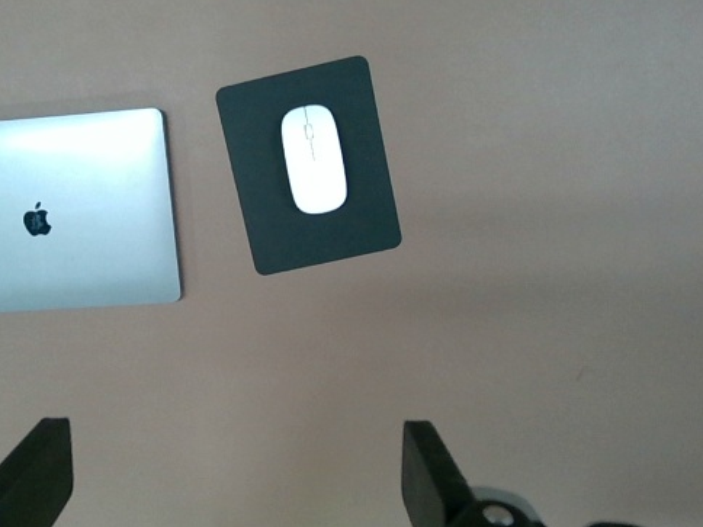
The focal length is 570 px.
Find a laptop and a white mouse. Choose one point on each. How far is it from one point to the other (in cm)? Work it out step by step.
Laptop: at (45, 212), depth ≈ 61.3 cm
White mouse: at (307, 129), depth ≈ 57.7 cm
Difference across the image ≈ 29.5 cm
Depth difference = 61.3 - 57.7 = 3.6 cm
Straight-line distance = sqrt(difference across the image^2 + depth difference^2) = sqrt(29.5^2 + 3.6^2) = 29.7 cm
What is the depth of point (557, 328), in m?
0.625
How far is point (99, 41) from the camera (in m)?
0.590
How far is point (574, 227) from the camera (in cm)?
60.7
